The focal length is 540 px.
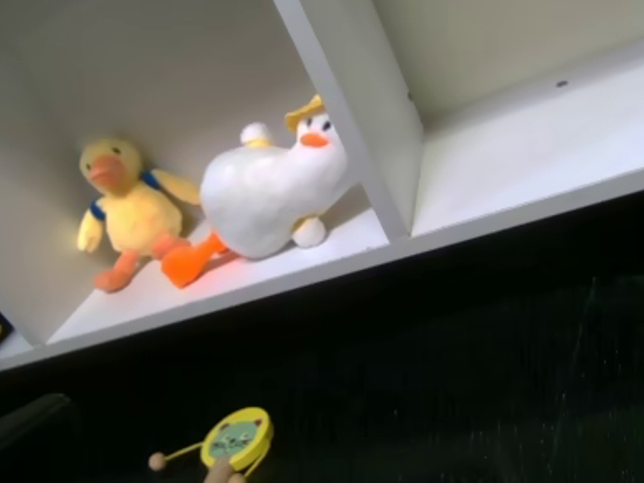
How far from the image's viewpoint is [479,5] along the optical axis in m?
0.423

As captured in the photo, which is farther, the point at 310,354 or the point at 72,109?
the point at 72,109

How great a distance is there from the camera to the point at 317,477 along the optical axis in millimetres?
314

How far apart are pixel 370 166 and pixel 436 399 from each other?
144mm

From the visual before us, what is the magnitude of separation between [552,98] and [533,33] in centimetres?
7.0

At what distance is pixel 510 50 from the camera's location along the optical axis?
1.434 ft

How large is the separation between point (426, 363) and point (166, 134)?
1.033ft

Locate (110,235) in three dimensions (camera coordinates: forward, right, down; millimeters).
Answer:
(476, -184, -5)

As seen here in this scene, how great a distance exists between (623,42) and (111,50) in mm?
420

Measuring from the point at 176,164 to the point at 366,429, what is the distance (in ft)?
1.026

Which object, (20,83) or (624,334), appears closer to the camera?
(624,334)

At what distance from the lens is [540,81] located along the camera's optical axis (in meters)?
0.427

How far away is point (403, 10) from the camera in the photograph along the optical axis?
43.3 cm

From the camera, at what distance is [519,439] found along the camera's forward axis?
27.3 centimetres

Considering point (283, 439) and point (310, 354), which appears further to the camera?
point (310, 354)

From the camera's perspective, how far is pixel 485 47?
43.9cm

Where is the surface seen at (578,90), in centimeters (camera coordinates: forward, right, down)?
(38.2, 18.4, -10.9)

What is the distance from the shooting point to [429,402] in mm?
321

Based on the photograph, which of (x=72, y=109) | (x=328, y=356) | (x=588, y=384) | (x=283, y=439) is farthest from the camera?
(x=72, y=109)

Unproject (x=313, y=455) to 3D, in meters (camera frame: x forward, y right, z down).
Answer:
(0.328, -0.005, 0.130)

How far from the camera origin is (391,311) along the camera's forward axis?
41.3 centimetres

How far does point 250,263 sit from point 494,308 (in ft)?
0.557

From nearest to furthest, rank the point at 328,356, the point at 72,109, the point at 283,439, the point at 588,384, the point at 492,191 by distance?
the point at 588,384 → the point at 492,191 → the point at 283,439 → the point at 328,356 → the point at 72,109
